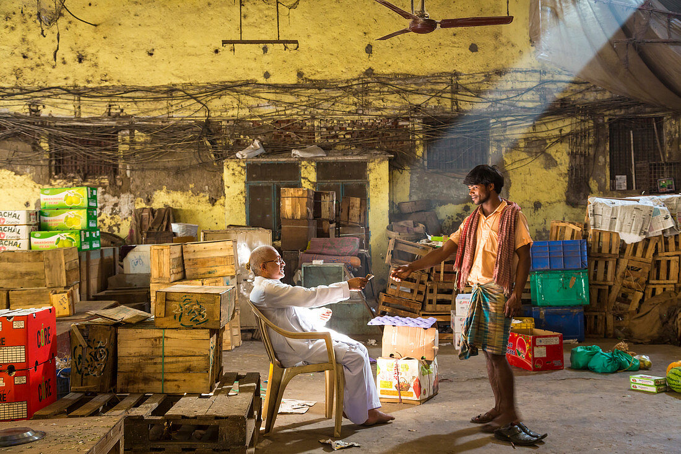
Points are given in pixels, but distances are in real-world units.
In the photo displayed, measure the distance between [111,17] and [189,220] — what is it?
4.73m

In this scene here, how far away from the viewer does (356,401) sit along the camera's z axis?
149 inches

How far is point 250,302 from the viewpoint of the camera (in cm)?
378

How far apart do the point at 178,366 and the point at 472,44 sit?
984cm

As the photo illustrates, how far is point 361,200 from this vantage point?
33.9 ft

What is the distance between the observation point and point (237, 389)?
11.1 feet

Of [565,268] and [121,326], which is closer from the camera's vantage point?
[121,326]

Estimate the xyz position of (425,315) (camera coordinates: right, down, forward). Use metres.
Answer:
(1.30, 1.35, 7.62)

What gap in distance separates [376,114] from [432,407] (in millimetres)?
7567

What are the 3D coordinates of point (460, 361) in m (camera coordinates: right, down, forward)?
(1.48, 1.65, 6.12)

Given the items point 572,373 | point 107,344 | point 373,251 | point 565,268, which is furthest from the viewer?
point 373,251

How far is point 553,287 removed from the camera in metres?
7.09

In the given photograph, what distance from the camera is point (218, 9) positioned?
10.9 m

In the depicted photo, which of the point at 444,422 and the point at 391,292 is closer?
the point at 444,422

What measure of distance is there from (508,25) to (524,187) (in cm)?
354

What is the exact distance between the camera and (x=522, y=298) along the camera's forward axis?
762cm

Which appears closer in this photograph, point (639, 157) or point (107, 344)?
point (107, 344)

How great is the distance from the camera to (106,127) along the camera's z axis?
1072cm

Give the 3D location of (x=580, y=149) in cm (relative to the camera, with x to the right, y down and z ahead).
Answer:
(515, -166, 1070)

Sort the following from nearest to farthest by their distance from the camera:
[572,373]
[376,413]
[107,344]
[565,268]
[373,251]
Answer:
[107,344] → [376,413] → [572,373] → [565,268] → [373,251]

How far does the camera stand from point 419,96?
1084 cm

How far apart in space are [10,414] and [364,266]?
278 inches

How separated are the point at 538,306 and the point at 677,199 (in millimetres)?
2547
